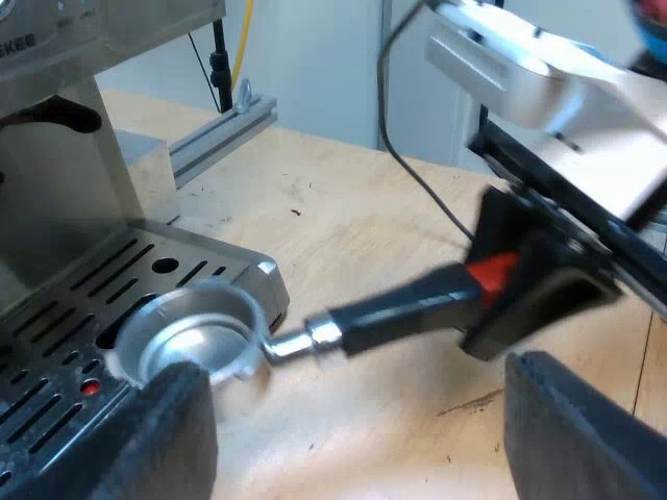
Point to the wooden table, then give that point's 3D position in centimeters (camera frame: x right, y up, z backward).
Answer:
(344, 208), at (0.3, 5.6, -62.4)

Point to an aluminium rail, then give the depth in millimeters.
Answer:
(219, 130), 705 millimeters

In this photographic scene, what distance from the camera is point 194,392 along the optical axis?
4.19 inches

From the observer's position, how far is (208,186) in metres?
0.66

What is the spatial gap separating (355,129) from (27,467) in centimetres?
132.2

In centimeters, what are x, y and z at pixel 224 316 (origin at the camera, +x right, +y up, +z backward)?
(-5.5, -2.4, -29.6)

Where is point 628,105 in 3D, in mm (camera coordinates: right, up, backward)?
(115, 64, -255)

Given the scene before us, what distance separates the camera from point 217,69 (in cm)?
108.7

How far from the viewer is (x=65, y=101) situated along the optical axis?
13.61 inches

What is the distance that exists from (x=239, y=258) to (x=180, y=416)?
0.36 m

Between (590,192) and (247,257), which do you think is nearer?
(590,192)

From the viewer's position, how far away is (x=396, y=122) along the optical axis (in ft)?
5.00

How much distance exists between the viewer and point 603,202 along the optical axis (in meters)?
0.26

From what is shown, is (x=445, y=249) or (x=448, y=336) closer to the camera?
(x=448, y=336)

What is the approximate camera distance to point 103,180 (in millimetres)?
463

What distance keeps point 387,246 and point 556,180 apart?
30.7 centimetres

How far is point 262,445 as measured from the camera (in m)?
0.40

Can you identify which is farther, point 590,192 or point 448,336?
point 448,336

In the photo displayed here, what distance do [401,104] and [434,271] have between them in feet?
4.11
